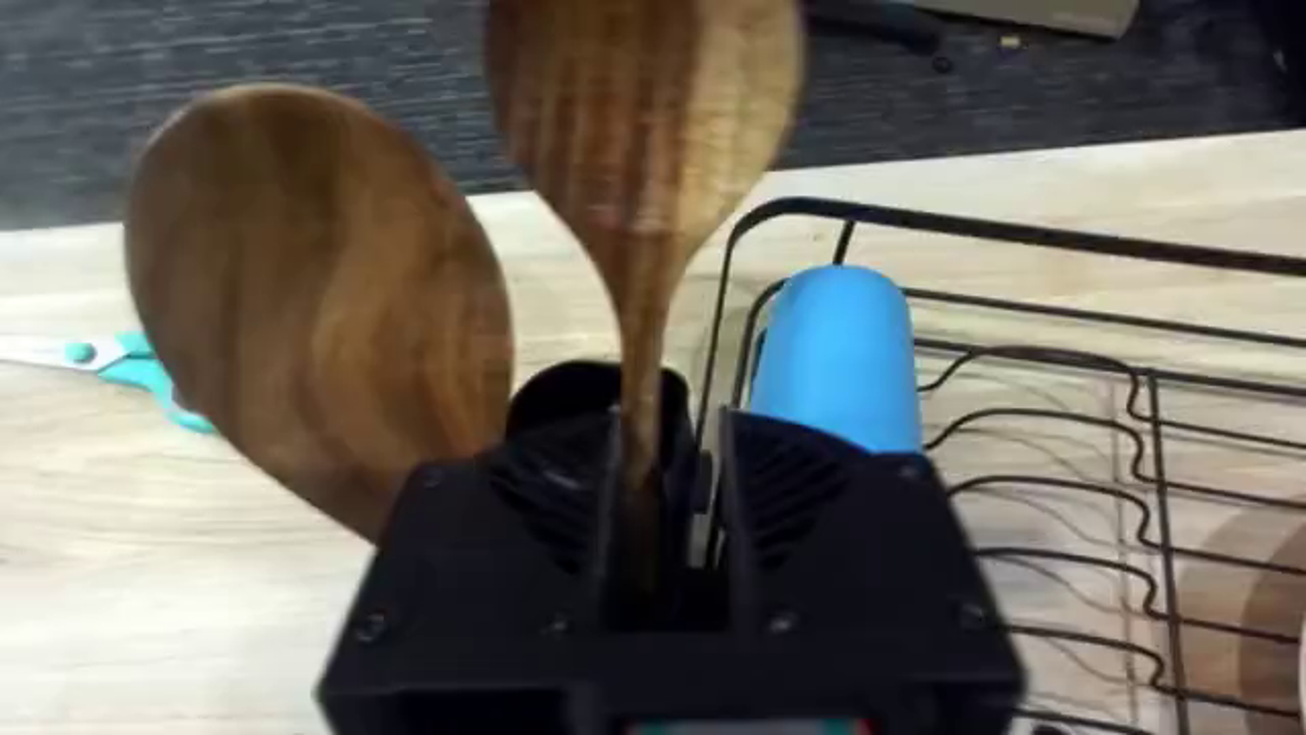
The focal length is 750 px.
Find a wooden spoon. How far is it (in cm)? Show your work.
Pixel: (319, 292)
Opposite edges: (185, 398), (452, 185)
Span in pixels = √((452 - 185)² + (398 - 185)²) = 342 px
Real span ≈ 6.9 cm
Depth = focal length × real span / span in pixels = 750 × 6.9 / 342 = 15.1 cm
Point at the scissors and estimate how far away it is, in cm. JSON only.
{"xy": [115, 356], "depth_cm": 36.2}
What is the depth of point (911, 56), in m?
1.569
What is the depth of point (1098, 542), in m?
0.325
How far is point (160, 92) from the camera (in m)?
1.600
